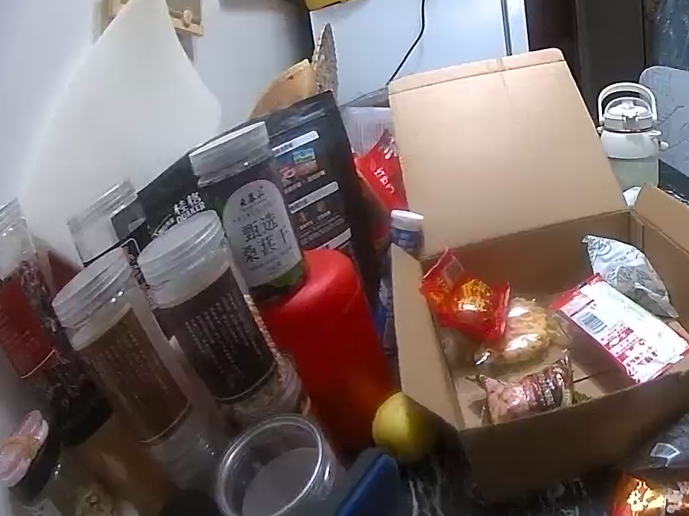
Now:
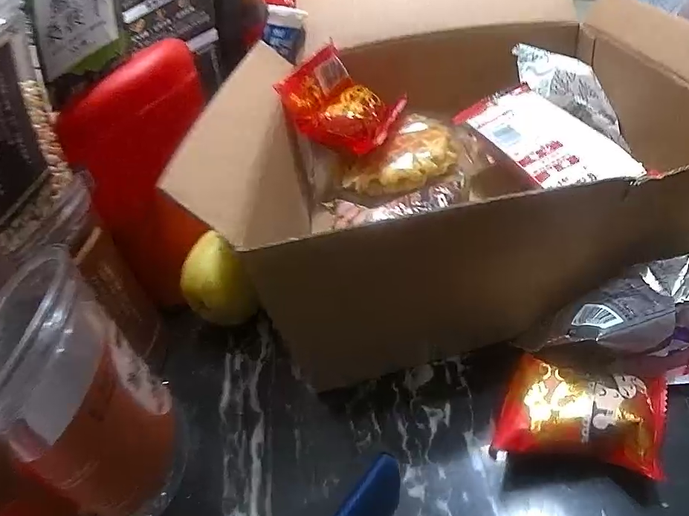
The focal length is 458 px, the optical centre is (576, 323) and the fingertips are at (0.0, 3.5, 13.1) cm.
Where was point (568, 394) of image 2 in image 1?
[652, 496]
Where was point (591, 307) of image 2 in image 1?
[661, 445]
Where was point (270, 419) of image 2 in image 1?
out of view
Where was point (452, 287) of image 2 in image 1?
[579, 441]
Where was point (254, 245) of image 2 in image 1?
[462, 426]
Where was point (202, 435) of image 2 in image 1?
out of view
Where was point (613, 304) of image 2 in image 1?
[674, 443]
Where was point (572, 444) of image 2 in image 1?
out of view
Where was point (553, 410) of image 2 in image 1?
[644, 505]
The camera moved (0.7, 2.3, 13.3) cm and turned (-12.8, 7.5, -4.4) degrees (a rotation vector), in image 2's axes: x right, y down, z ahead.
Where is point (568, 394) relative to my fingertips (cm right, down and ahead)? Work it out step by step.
In image 1: (652, 496)
Lens distortion: too large to triangulate
Depth by eye ≈ 16.3 cm
Right of the camera = (x - centre x) * depth / focal length = (568 - 576) * 16.3 / 458 = -0.3 cm
Down from the camera = (y - centre y) * depth / focal length = (394 - 323) * 16.3 / 458 = 2.5 cm
Offset = (right, down, depth) - fingertips = (-0.3, 2.5, 16.3) - (0.0, 3.5, 13.1) = (-0.3, -1.0, 3.2) cm
Is that point where the fingertips would close? no
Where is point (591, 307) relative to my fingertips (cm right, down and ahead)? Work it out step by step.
In image 1: (661, 445)
Lens distortion: too large to triangulate
Depth by eye ≈ 17.9 cm
Right of the camera = (x - centre x) * depth / focal length = (591 - 576) * 17.9 / 458 = 0.6 cm
Down from the camera = (y - centre y) * depth / focal length = (307 - 323) * 17.9 / 458 = -0.6 cm
Offset = (right, down, depth) - fingertips = (0.6, -0.6, 17.9) - (0.0, 3.5, 13.1) = (0.6, -4.1, 4.8) cm
Is that point where the fingertips would close? no
